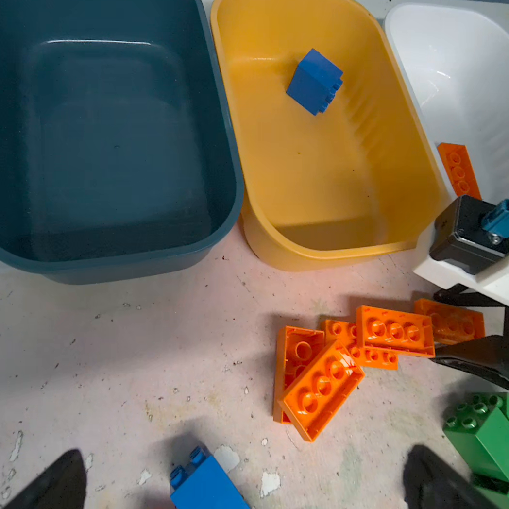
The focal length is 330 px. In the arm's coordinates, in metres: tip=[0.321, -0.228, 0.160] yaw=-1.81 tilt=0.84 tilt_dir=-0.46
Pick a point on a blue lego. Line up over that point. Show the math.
Blue lego: at (213, 500)
Spot straight below the gripper: (191, 423)
Offset right in the image ≈ 0.012 m
Offset up in the image ≈ -0.038 m
Image right, in the arm's axes = (cos(yaw), sin(yaw)) = (cos(-1.81), sin(-1.81)) = (-0.237, -0.972)
Image up, in the arm's axes = (-sin(yaw), cos(yaw)) = (0.972, -0.237)
Move = offset right × image right + offset up × image up = 0.012 × (-0.237, -0.972) + (-0.038) × (0.972, -0.237) = (-0.040, -0.003) m
Goal = tip + move = (0.321, -0.228) + (-0.040, -0.003) = (0.281, -0.231) m
Length of the move = √((-0.040)² + (-0.003)²) = 0.040 m
Lined up before the move (within 0.02 m)? 0.040 ≥ 0.02, so no
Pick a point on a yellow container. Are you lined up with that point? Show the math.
Yellow container: at (319, 191)
Spot straight below the gripper: (191, 423)
Offset right in the image ≈ 0.111 m
Offset up in the image ≈ 0.187 m
Image right, in the arm's axes = (cos(yaw), sin(yaw)) = (cos(-1.81), sin(-1.81)) = (-0.237, -0.972)
Image up, in the arm's axes = (-sin(yaw), cos(yaw)) = (0.972, -0.237)
Move = offset right × image right + offset up × image up = 0.111 × (-0.237, -0.972) + 0.187 × (0.972, -0.237) = (0.155, -0.152) m
Goal = tip + move = (0.321, -0.228) + (0.155, -0.152) = (0.476, -0.380) m
Length of the move = √(0.155² + (-0.152)²) = 0.217 m
Lined up (within 0.02 m)? 0.217 ≥ 0.02, so no
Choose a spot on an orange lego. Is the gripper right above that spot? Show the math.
Orange lego: at (458, 169)
Spot straight below the gripper: (191, 423)
Offset right in the image ≈ 0.260 m
Offset up in the image ≈ 0.219 m
Image right, in the arm's axes = (cos(yaw), sin(yaw)) = (cos(-1.81), sin(-1.81)) = (-0.237, -0.972)
Image up, in the arm's axes = (-sin(yaw), cos(yaw)) = (0.972, -0.237)
Move = offset right × image right + offset up × image up = 0.260 × (-0.237, -0.972) + 0.219 × (0.972, -0.237) = (0.151, -0.305) m
Goal = tip + move = (0.321, -0.228) + (0.151, -0.305) = (0.472, -0.533) m
Length of the move = √(0.151² + (-0.305)²) = 0.340 m
Lined up (within 0.02 m)? 0.340 ≥ 0.02, so no
